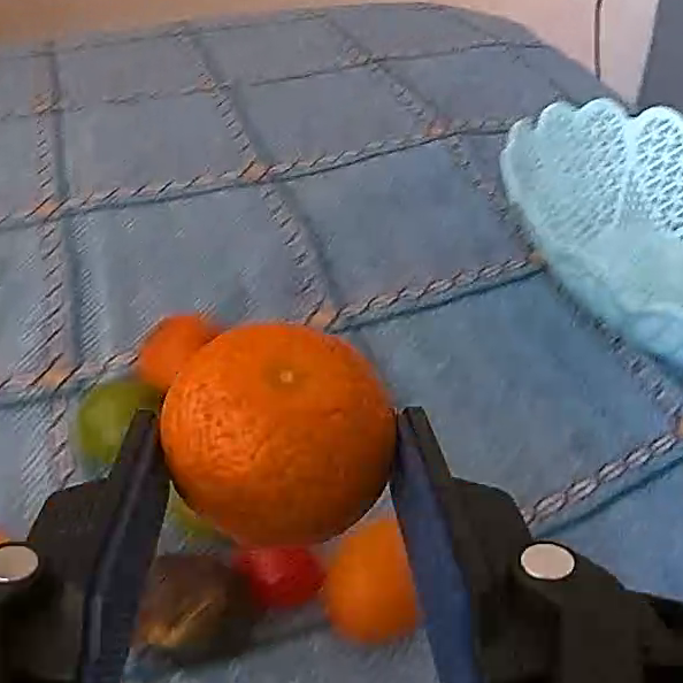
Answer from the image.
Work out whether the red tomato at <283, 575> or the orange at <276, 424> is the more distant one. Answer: The red tomato.
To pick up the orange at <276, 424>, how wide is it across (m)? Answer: 0.037 meters.
